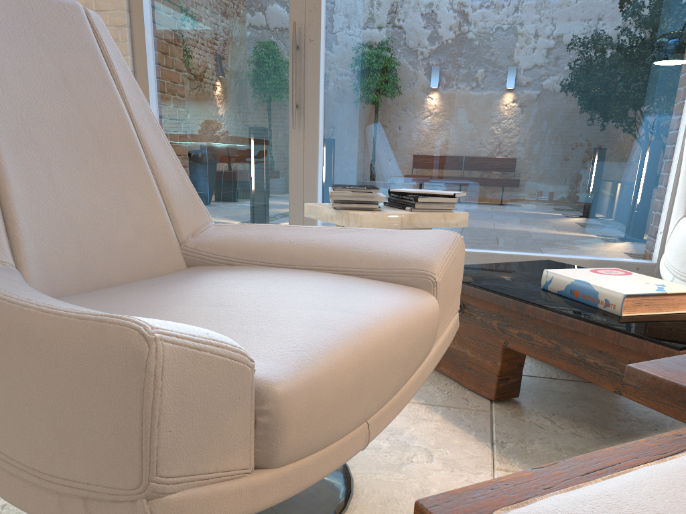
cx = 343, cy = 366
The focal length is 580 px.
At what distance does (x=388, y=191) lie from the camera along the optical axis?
238cm

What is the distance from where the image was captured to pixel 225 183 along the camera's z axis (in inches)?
136

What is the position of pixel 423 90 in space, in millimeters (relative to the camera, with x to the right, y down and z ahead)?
(423, -1448, 3063)

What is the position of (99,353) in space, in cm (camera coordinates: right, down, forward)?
(-24, -1, 58)

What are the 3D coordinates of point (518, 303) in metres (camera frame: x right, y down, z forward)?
(0.47, -0.17, 1.58)

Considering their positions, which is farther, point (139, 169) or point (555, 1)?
point (555, 1)

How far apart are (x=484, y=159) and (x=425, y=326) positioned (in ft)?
7.45

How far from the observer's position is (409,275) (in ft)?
4.13

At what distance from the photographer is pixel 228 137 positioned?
337 cm

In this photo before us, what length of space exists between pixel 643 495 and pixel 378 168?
2988 mm

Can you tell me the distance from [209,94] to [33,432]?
10.3 feet

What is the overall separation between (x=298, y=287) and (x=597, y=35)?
8.36ft

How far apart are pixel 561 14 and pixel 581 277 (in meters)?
1.95

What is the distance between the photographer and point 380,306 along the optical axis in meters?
1.08

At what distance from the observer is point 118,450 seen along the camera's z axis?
1.99 ft

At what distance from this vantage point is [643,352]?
126 centimetres

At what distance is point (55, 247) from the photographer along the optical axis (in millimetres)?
1166

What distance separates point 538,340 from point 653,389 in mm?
682

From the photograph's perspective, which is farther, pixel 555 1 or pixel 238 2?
pixel 238 2

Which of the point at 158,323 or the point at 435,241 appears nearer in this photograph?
the point at 158,323

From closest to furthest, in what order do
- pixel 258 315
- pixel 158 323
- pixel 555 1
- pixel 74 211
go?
pixel 158 323 → pixel 258 315 → pixel 74 211 → pixel 555 1

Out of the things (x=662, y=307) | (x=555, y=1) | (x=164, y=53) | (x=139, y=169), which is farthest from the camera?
(x=164, y=53)

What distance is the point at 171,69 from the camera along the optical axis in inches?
131
